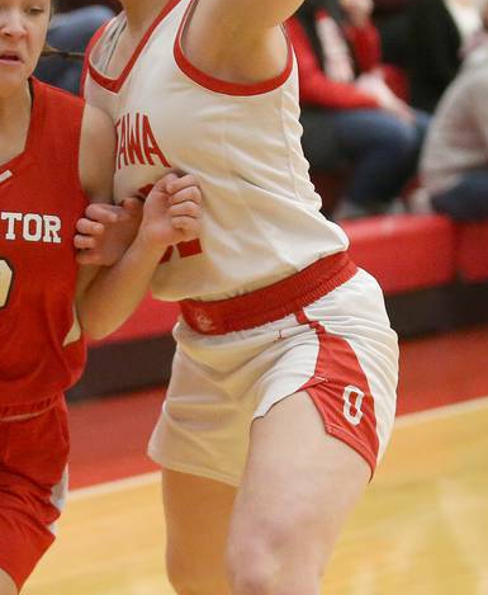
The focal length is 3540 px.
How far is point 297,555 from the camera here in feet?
17.7

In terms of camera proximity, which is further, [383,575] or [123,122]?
[383,575]

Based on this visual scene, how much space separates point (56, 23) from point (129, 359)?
69.6 inches

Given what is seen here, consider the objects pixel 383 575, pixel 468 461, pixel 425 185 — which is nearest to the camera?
pixel 383 575

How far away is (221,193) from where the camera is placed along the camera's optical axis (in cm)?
581

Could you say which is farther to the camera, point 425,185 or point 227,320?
point 425,185

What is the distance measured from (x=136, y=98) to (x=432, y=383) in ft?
28.8

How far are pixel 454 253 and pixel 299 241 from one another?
11155mm

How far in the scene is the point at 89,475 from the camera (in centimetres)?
1195

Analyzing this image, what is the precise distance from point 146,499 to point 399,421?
207cm

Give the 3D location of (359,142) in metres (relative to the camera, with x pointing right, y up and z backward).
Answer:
(0.55, 0.74, -16.95)

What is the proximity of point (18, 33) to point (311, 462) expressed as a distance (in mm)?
854

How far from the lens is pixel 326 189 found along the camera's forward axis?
1760 centimetres

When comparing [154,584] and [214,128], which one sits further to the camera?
[154,584]

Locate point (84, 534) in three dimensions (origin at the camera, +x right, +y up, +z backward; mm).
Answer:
(-479, -711, -10616)

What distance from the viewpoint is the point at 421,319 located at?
16.9 m

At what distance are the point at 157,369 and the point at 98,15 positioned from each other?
5.53 feet

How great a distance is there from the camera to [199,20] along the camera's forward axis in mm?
5700

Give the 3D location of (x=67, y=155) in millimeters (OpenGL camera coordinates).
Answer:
(-298, 240, -5997)

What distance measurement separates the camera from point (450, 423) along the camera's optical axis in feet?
43.1

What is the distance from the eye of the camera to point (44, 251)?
5.86 meters

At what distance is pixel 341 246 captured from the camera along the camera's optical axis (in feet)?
19.8

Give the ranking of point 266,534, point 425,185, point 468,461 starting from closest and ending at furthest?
point 266,534 < point 468,461 < point 425,185
